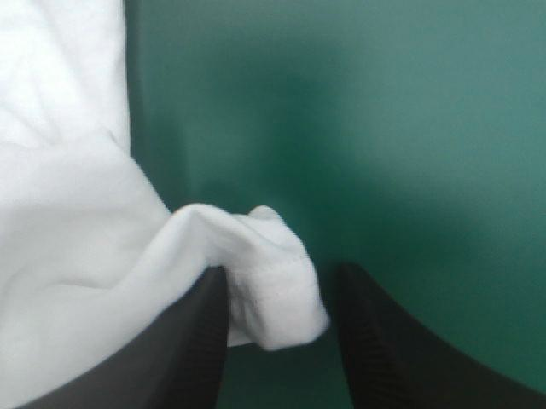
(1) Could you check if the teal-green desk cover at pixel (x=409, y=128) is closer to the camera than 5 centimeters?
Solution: No.
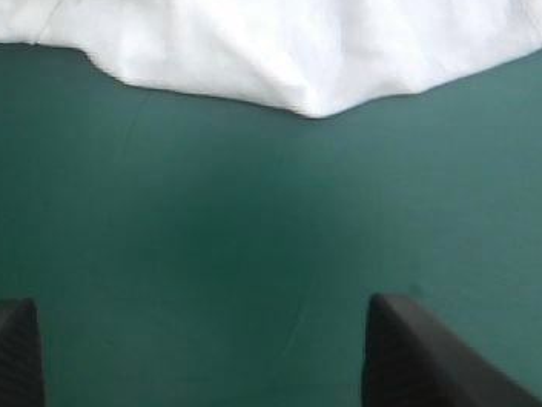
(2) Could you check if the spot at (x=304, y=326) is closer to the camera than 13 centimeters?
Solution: No.
